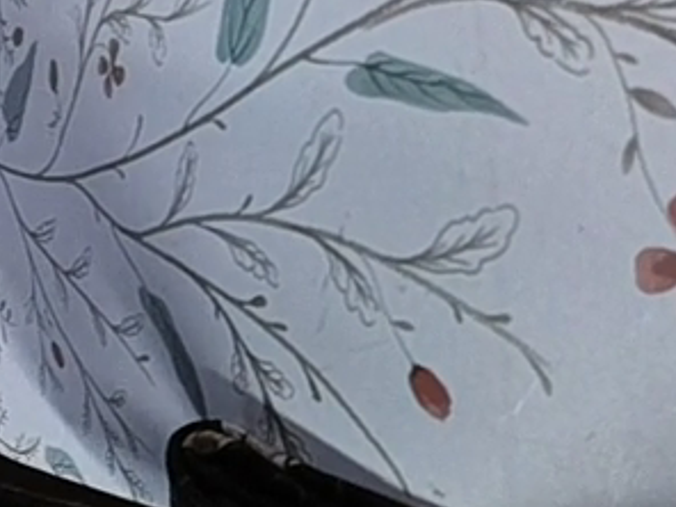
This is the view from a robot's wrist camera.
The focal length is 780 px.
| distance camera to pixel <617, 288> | 3.2 inches |
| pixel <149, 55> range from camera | 5.8 inches |
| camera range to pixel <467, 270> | 3.8 inches |
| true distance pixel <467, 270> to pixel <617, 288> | 0.8 inches |
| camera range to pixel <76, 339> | 7.4 inches |
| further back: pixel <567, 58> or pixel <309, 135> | pixel <309, 135> |
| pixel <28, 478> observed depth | 4.8 inches |
